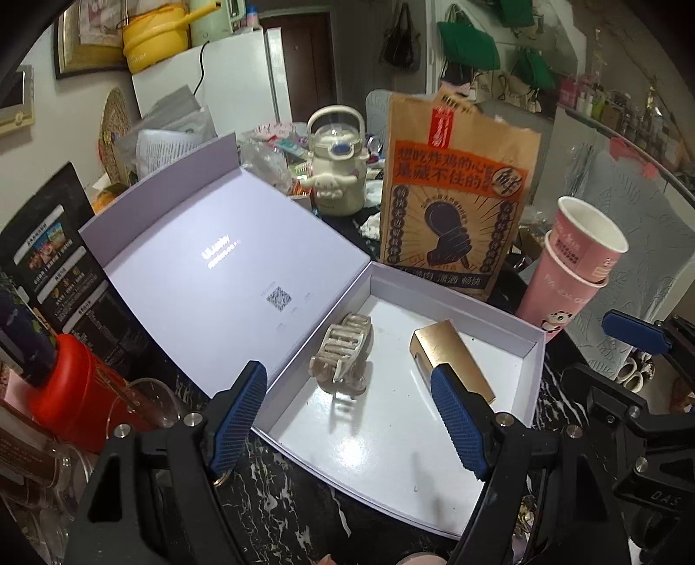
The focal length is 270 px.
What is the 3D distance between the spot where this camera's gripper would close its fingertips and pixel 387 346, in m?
0.17

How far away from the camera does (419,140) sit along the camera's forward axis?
0.20 metres

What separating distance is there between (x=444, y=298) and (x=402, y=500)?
0.707 feet

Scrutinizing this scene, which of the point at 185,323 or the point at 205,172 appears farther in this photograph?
the point at 205,172

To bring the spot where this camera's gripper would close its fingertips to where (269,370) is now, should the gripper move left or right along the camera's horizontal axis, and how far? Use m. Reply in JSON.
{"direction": "left", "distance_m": 0.066}

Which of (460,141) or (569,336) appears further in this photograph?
(569,336)

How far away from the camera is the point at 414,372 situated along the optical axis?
27.1 centimetres

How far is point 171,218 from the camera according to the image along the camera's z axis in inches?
9.75

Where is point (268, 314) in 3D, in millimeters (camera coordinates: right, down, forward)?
(-72, 19, 239)

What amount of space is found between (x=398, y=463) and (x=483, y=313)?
0.588 feet

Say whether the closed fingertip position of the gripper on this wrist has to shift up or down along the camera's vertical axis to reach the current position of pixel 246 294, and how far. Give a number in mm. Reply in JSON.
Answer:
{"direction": "up", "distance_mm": 34}

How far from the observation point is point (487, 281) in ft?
0.99

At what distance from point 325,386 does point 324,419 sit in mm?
35

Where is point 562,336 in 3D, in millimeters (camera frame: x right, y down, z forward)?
(303, 59, 281)

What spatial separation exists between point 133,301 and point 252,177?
0.21 metres

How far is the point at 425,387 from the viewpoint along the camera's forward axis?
10.18 inches

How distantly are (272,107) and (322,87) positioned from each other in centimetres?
304.2

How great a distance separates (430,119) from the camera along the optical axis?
184 mm

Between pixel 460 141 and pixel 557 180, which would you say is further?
pixel 557 180

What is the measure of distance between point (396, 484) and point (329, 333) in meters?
0.16

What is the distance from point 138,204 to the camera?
8.19 inches

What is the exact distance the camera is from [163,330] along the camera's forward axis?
19.9 centimetres

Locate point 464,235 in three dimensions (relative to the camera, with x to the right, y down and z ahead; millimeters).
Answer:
(128, -64, 265)

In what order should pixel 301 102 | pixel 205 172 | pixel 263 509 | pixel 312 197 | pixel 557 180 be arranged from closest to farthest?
pixel 263 509, pixel 205 172, pixel 312 197, pixel 557 180, pixel 301 102

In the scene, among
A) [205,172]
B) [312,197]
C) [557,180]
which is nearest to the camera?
[205,172]

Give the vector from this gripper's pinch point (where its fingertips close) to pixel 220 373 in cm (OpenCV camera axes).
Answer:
(-10.6, 3.3, 7.1)

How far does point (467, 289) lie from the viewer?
316mm
